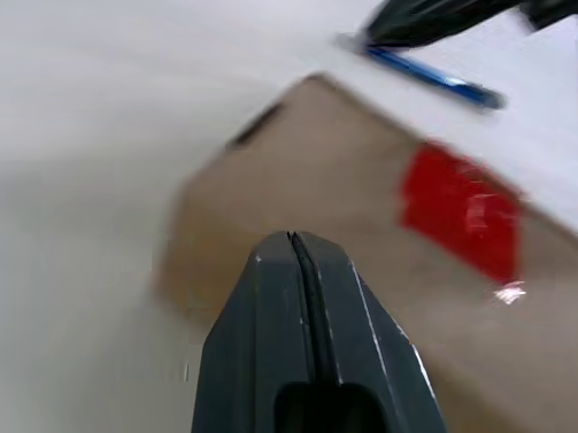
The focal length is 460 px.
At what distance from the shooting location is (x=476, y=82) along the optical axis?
0.374 m

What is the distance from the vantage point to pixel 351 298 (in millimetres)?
68

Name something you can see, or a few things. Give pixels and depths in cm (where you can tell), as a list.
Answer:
- cutter (436, 77): 34.6 cm
- box (353, 203)

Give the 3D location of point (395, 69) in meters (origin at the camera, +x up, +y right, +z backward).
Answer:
(0.109, 0.079, -0.339)

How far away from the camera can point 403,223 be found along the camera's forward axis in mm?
136

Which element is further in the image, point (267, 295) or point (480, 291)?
point (480, 291)

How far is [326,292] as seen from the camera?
0.068m

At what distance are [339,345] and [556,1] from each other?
19.1 cm

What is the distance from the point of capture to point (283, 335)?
0.061 metres

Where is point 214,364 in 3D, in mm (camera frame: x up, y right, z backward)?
(-20, -10, -60)

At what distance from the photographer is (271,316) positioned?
6.3cm

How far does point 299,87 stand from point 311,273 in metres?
0.106

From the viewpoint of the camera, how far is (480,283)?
0.436ft

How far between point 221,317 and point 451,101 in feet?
1.043

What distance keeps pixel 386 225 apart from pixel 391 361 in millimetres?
74

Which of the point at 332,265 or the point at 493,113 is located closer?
the point at 332,265

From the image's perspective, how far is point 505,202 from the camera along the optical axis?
16.3 cm
